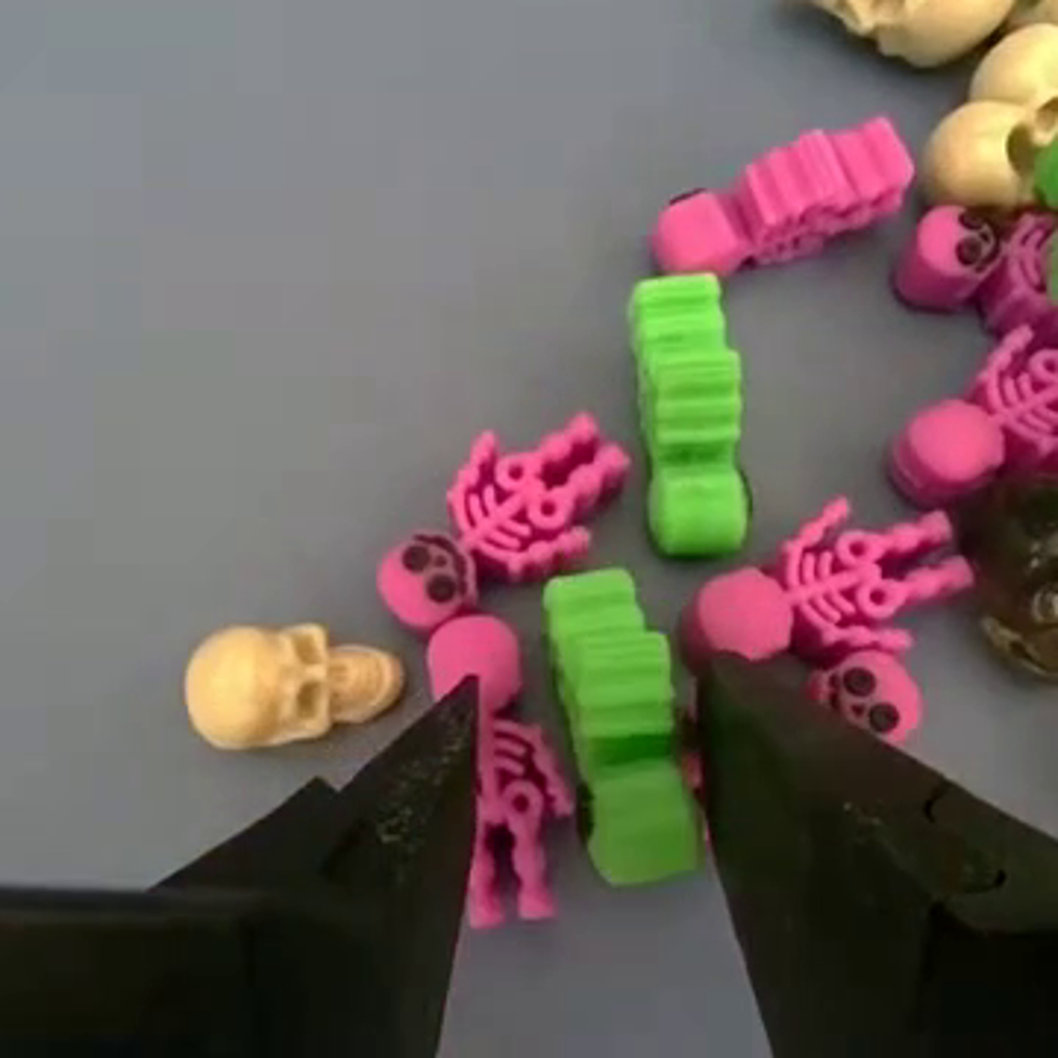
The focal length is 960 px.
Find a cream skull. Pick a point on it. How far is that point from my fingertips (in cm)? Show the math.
Where the fingertips would meet: pixel (567, 705), depth ≈ 11.0 cm
Cream skull: pixel (277, 686), depth ≈ 10.8 cm
Forward = object depth - fingertip depth = 10.8 - 11.0 = -0.2 cm
Right of the fingertips ≈ -3.3 cm
Down from the fingertips ≈ -0.2 cm
Straight-line distance = sqrt(forward^2 + right^2 + down^2) = sqrt((-0.2)^2 + (-3.3)^2 + (-0.2)^2) = 3.3 cm
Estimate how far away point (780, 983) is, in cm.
8.3
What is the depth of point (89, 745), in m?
0.117
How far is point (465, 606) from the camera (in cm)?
11.4
